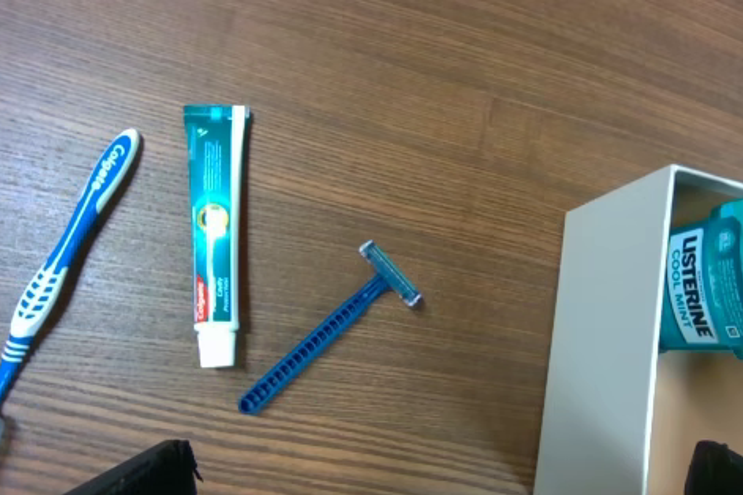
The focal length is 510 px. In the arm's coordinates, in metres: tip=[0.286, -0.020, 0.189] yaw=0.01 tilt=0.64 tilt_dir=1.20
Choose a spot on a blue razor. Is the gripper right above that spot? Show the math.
Blue razor: at (388, 281)
Going straight down, the gripper lands at: (344, 389)
Error right in the picture: about 0.022 m
Error up in the picture: about 0.062 m
Picture right, in the arm's axes = (cos(yaw), sin(yaw)) = (cos(0.01), sin(0.01)) = (1.000, 0.010)
Picture up, in the arm's axes = (-sin(yaw), cos(yaw)) = (-0.010, 1.000)
Move = error right * picture right + error up * picture up = 0.022 * (1.000, 0.010) + 0.062 * (-0.010, 1.000) = (0.021, 0.062) m
Goal = tip + move = (0.286, -0.020) + (0.021, 0.062) = (0.307, 0.042) m
Distance to move = sqrt(0.021^2 + 0.062^2) = 0.065 m
Lined up (within 0.02 m)? 0.065 >= 0.02, so no
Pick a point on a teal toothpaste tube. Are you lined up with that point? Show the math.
Teal toothpaste tube: at (213, 120)
Going straight down, the gripper lands at: (344, 389)
Error right in the picture: about -0.077 m
Error up in the picture: about 0.146 m
Picture right, in the arm's axes = (cos(yaw), sin(yaw)) = (cos(0.01), sin(0.01)) = (1.000, 0.010)
Picture up, in the arm's axes = (-sin(yaw), cos(yaw)) = (-0.010, 1.000)
Move = error right * picture right + error up * picture up = -0.077 * (1.000, 0.010) + 0.146 * (-0.010, 1.000) = (-0.078, 0.145) m
Goal = tip + move = (0.286, -0.020) + (-0.078, 0.145) = (0.208, 0.125) m
Distance to move = sqrt((-0.078)^2 + 0.145^2) = 0.165 m
Lined up (within 0.02 m)? 0.165 >= 0.02, so no
